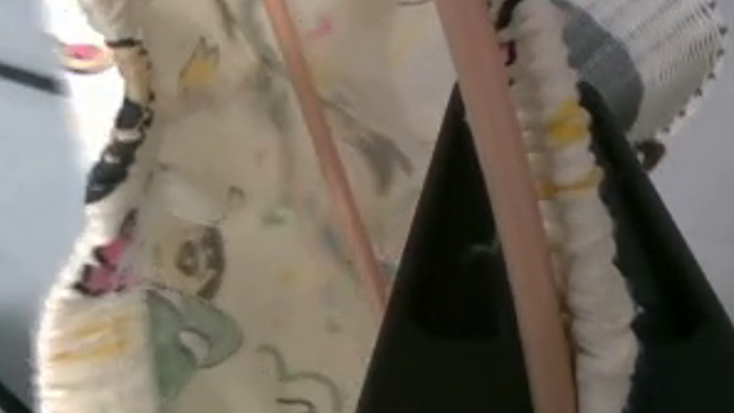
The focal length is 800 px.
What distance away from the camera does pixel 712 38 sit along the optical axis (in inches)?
34.37

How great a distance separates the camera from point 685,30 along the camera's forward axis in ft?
2.935

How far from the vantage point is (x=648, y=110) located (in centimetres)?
93.2

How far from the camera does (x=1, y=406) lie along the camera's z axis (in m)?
0.835

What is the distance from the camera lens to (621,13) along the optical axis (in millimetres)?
945

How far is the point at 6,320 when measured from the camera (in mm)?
1061

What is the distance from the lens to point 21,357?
41.36 inches

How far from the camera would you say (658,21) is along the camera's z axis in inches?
36.18

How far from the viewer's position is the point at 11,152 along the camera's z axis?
109.6 cm
